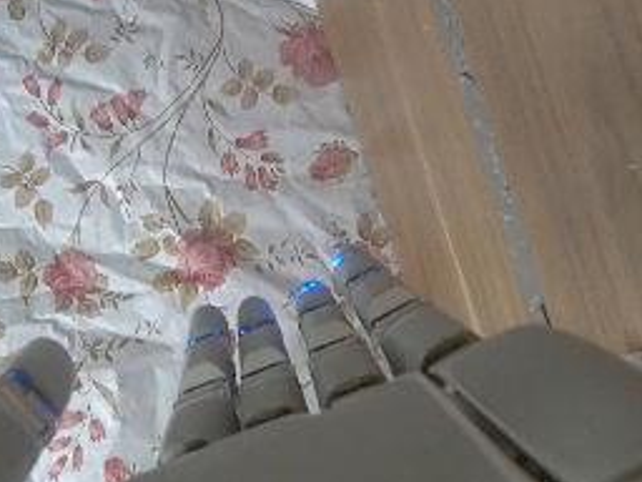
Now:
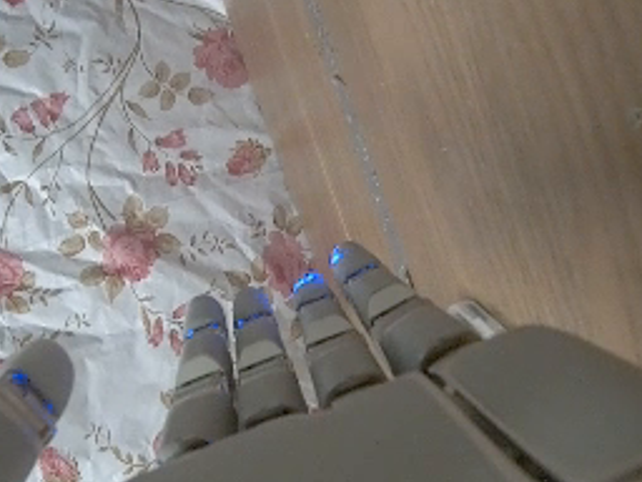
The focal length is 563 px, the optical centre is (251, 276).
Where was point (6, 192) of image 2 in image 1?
[82, 190]
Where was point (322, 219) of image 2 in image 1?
[418, 232]
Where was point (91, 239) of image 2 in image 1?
[166, 243]
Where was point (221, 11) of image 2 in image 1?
[310, 4]
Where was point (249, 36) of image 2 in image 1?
[343, 30]
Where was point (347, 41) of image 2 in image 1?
[487, 32]
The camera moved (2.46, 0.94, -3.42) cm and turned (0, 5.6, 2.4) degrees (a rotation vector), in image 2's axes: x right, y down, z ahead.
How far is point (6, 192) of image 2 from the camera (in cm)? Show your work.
Match in image 1: (82, 190)
Lens distortion: small, but non-square pixels can throw off triangulation
Estimated depth ≈ 53.8 cm
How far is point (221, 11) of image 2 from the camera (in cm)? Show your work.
Match in image 1: (310, 4)
Lens distortion: small, but non-square pixels can throw off triangulation
Estimated depth ≈ 57.5 cm
